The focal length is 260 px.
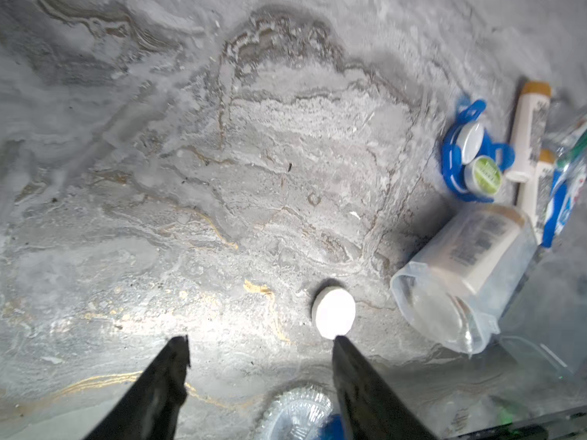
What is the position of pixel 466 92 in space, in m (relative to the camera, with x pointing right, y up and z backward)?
(0.206, 0.146, -0.337)

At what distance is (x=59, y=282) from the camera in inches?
6.03

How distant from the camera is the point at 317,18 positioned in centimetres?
23.0

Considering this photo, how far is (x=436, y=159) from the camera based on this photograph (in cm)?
31.9

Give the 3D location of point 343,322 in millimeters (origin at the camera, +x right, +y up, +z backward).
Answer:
(46, -91, -262)

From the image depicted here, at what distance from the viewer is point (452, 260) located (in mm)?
244

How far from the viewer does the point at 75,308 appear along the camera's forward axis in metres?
0.159

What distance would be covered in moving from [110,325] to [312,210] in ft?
0.593

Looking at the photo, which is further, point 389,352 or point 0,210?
point 389,352

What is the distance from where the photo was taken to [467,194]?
0.332 m

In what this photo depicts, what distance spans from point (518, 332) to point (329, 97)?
16.92 inches

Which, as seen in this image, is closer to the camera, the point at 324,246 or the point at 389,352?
the point at 324,246

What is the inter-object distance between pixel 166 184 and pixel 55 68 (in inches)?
3.74

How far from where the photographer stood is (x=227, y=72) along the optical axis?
0.195 metres

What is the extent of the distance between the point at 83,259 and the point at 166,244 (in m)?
0.054

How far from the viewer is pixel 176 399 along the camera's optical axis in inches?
3.36

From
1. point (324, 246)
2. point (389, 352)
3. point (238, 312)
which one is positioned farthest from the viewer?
point (389, 352)

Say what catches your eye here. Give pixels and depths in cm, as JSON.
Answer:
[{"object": "white bottle", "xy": [476, 248], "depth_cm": 25.0}]
